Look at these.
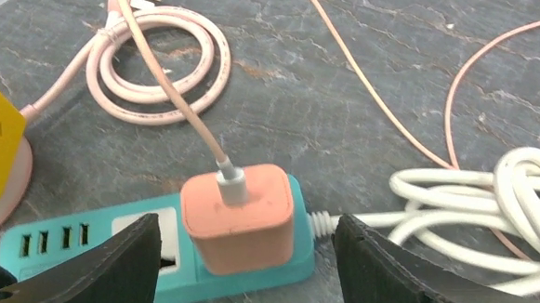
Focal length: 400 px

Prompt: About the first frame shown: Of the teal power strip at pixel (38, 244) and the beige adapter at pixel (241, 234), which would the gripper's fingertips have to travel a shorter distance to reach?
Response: The beige adapter.

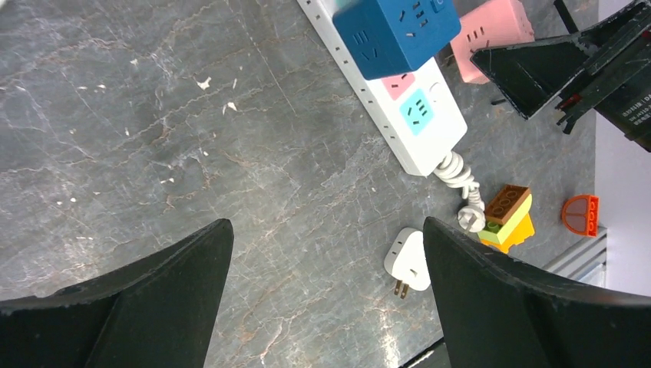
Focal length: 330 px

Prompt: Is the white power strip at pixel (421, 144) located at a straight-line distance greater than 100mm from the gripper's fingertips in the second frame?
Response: Yes.

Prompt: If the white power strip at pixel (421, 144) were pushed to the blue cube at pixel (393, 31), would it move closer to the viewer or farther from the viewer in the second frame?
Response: Closer.

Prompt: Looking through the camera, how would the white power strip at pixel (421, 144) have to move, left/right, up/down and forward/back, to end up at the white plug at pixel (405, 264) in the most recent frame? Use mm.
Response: Left 8mm, down 124mm, forward 32mm.

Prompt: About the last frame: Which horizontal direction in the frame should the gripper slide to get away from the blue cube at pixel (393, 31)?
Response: Left.

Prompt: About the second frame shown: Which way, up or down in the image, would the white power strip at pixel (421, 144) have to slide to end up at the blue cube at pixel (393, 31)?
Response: Up.

